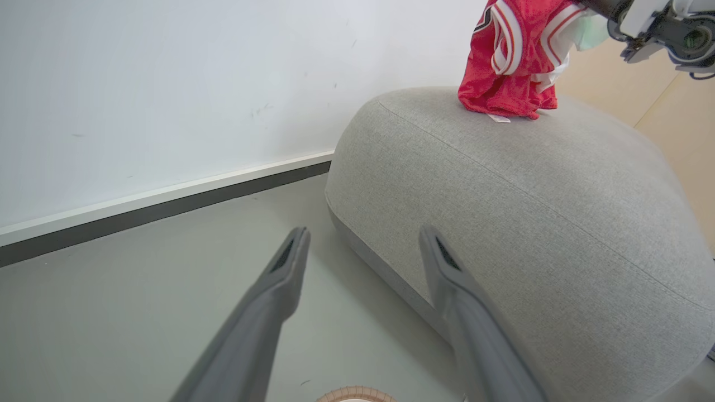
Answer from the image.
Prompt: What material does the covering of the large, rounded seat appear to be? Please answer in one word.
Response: Fabric

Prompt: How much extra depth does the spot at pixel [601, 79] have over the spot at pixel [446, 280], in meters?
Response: 0.936 m

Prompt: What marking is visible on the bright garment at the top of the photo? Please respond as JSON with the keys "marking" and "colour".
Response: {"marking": "stripes", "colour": "white"}

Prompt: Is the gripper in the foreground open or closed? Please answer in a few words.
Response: The gripper is open.

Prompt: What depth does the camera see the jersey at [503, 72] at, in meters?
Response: 0.371 m

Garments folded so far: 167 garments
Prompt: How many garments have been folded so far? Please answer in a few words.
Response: 167 garments

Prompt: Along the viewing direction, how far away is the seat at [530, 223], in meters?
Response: 0.309 m

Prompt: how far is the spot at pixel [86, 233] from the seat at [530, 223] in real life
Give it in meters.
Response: 0.673 m

